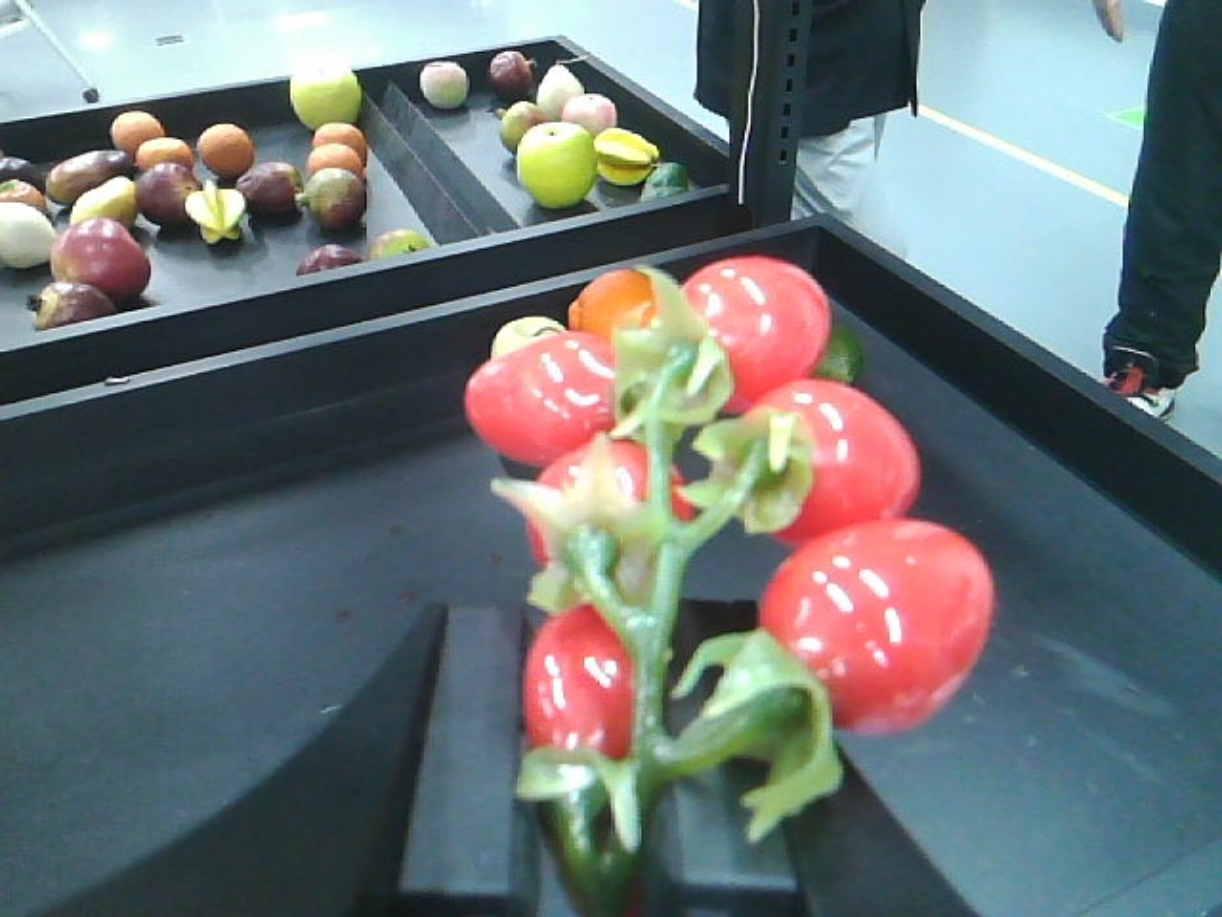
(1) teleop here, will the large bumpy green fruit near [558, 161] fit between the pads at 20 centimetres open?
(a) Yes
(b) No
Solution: a
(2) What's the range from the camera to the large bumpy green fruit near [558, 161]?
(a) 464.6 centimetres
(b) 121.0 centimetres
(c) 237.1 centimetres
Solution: b
